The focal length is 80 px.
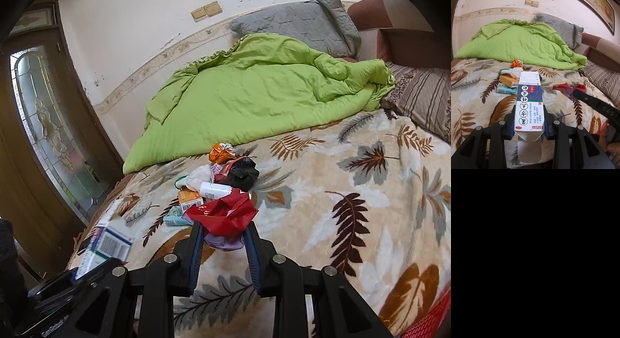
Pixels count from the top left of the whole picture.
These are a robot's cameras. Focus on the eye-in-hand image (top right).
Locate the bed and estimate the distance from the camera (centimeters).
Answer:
(465, 104), 18.5 centimeters

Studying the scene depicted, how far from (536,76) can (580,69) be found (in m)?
0.76

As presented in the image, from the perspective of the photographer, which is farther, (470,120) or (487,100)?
(487,100)

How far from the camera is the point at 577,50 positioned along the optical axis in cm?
93.7

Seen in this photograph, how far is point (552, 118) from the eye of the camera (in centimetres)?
8.8

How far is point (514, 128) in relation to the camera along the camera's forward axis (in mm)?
76

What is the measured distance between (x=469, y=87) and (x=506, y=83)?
0.549 ft

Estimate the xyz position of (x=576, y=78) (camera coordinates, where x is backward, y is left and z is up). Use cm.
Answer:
(-58.8, -33.7, 4.7)

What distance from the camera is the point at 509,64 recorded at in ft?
1.72

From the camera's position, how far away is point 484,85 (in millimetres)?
287

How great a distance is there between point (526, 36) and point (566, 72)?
479 millimetres

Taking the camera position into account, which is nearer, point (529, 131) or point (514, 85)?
point (529, 131)

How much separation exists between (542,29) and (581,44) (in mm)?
603

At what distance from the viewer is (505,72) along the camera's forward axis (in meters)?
0.33

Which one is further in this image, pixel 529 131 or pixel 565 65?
pixel 565 65

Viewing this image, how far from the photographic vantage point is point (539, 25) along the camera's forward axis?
70.3 cm

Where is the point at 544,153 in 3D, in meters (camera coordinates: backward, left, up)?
(-0.150, -0.028, -0.181)

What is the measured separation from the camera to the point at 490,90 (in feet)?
0.91

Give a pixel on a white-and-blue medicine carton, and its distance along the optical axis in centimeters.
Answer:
(529,104), 9.6 centimeters
